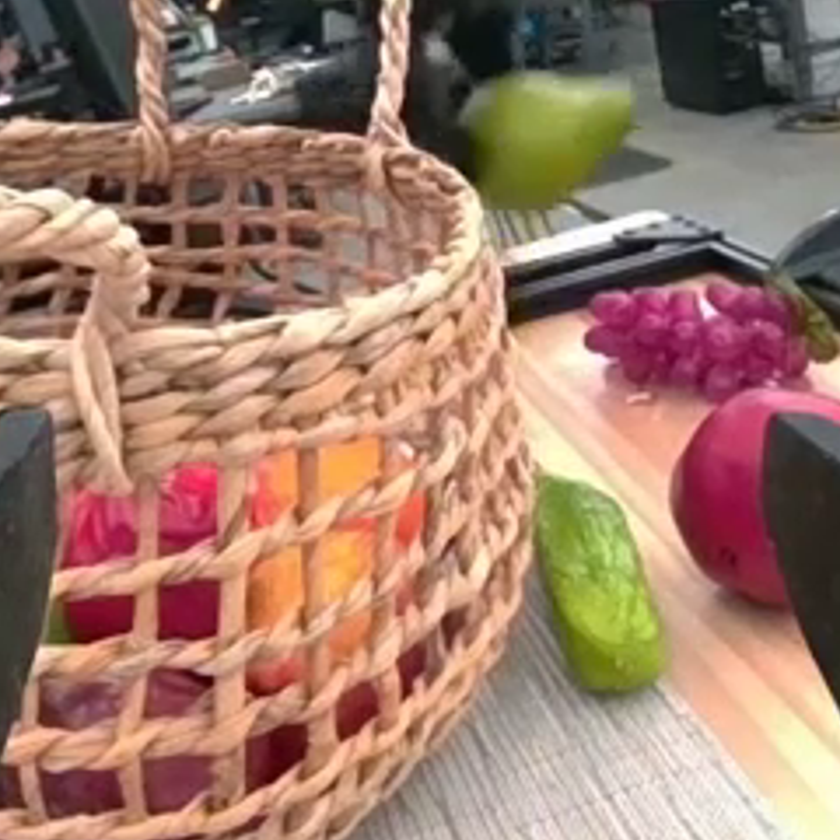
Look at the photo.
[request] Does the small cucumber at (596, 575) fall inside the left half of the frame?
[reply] No
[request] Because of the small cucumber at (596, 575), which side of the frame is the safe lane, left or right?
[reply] Left
